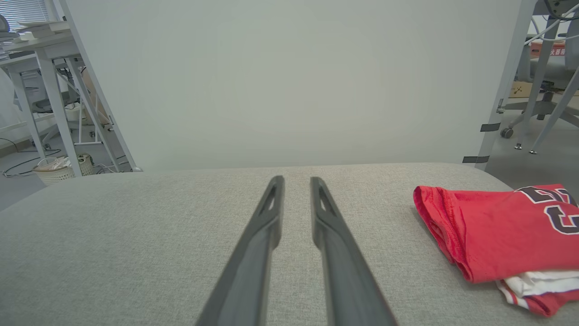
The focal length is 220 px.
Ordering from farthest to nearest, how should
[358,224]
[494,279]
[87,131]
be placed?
[87,131]
[358,224]
[494,279]

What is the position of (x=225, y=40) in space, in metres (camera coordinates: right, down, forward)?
(-0.167, -0.335, 0.599)

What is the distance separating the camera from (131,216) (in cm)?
37.6

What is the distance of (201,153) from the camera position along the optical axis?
2.622 feet

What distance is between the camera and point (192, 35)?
2.002 feet

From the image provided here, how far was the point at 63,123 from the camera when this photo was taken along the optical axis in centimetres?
107.7

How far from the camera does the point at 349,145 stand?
669 millimetres

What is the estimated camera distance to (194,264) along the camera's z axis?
276 millimetres

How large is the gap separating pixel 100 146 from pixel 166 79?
2.136 metres

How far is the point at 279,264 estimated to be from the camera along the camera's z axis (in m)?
0.264

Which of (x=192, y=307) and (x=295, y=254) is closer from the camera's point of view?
(x=192, y=307)

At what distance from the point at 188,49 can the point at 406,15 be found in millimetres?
574

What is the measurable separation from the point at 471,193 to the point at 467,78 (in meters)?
0.377

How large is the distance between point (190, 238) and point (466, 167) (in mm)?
555

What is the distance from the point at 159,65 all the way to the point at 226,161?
363 millimetres

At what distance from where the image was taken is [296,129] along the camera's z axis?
0.679 meters

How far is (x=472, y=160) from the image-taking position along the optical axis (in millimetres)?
618

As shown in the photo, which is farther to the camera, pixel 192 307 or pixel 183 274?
pixel 183 274

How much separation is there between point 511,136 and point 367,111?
175.4 cm

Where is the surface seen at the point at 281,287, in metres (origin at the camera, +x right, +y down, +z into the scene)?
(-0.006, 0.135, 0.239)

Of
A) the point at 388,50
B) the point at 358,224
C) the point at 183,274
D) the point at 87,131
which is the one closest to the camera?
the point at 183,274

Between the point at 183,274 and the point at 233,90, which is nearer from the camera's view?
the point at 183,274

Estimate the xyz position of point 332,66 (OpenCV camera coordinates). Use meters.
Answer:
(0.119, -0.253, 0.577)
